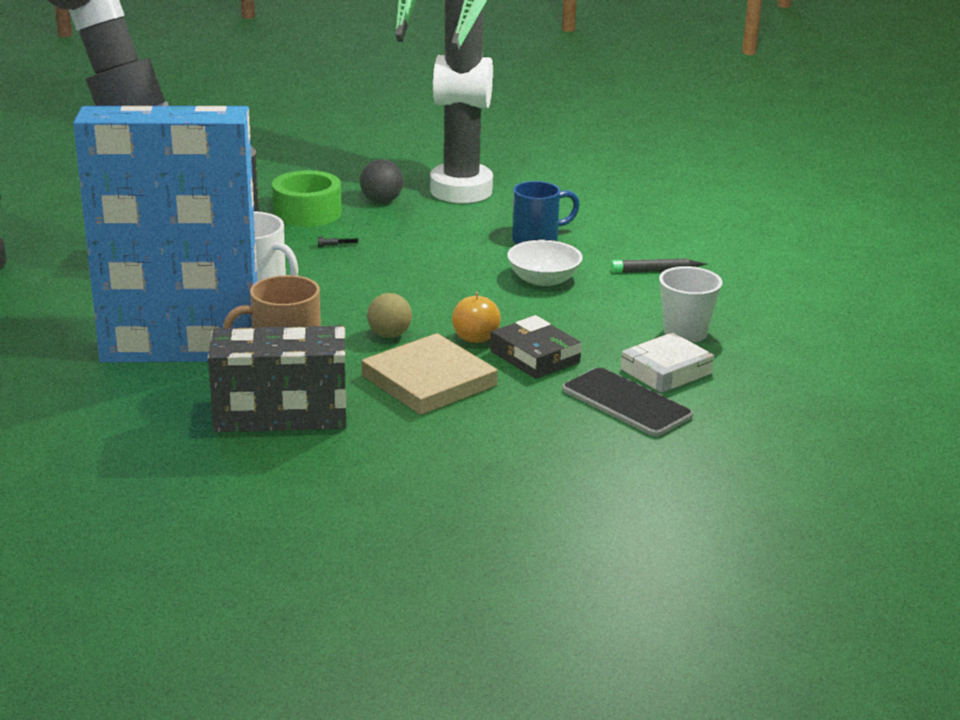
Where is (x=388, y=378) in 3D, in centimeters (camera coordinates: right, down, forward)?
(-10.8, 2.2, 180.0)

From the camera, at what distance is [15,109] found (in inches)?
104.57

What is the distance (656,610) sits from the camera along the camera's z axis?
145.7 centimetres

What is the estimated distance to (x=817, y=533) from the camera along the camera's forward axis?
157.6 cm

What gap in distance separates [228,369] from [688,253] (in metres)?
0.781

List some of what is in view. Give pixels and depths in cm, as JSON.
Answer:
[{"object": "box", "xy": [166, 226], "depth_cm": 178.1}]

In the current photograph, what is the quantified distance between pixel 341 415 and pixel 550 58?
4.748 feet

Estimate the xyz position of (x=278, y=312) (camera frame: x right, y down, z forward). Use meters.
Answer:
(-0.235, -0.055, 1.769)

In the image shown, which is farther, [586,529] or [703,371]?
[703,371]

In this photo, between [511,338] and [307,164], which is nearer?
[511,338]

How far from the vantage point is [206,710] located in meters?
1.320

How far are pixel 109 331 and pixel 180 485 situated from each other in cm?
30.2

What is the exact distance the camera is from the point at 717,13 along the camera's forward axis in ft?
10.808

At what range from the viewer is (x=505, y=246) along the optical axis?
2.193 m

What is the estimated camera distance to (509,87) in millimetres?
2822

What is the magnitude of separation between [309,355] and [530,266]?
0.517 m

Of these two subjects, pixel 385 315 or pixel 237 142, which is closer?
pixel 237 142

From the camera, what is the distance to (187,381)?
1.826 meters
